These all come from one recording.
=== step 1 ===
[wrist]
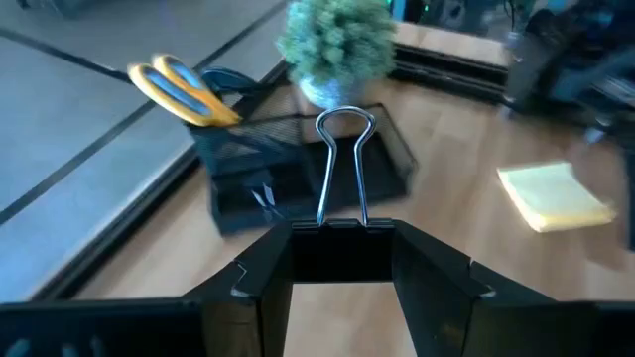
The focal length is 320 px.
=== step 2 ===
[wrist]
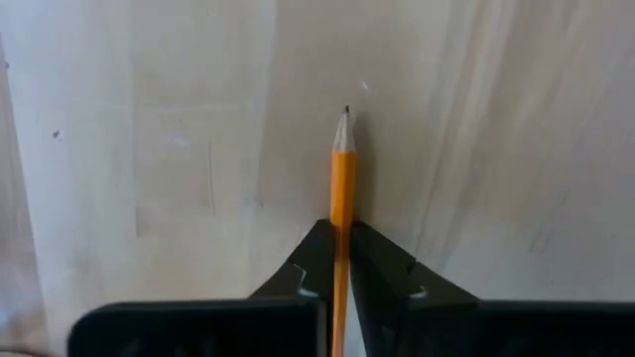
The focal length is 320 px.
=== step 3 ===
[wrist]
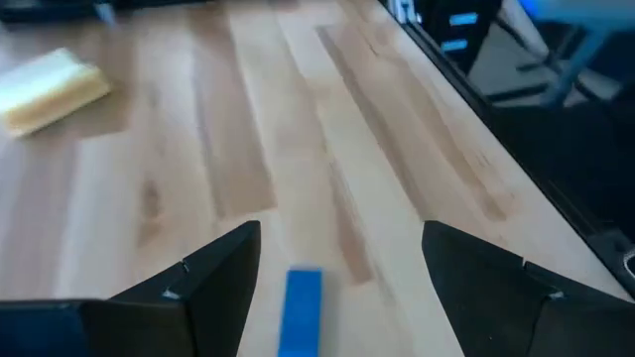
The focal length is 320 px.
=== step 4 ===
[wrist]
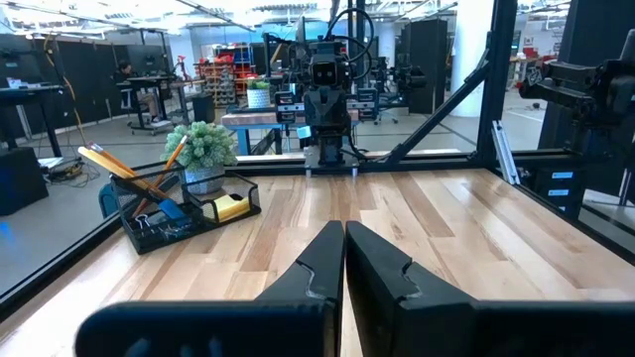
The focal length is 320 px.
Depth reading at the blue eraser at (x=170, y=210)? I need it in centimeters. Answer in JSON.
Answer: {"estimate_cm": 52}
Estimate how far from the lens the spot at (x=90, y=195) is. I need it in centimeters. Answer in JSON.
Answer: {"estimate_cm": 309}
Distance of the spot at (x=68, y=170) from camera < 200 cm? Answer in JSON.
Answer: {"estimate": false}
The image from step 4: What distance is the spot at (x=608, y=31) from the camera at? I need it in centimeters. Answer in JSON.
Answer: {"estimate_cm": 228}
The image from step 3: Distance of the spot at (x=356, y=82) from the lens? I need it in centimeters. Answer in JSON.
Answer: {"estimate_cm": 30}
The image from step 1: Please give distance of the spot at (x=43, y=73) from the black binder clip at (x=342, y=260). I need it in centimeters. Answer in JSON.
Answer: {"estimate_cm": 283}
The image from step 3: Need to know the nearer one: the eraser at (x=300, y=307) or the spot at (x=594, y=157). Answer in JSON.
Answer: {"estimate": "eraser at (x=300, y=307)"}
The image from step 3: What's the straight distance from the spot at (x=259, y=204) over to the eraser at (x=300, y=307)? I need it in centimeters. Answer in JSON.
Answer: {"estimate_cm": 8}
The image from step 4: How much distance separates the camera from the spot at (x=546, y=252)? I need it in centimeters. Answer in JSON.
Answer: {"estimate_cm": 43}
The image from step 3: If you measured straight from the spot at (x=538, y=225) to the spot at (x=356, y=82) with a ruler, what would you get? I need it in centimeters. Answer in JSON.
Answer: {"estimate_cm": 19}
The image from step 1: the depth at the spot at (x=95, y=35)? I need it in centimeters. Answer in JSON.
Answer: {"estimate_cm": 242}
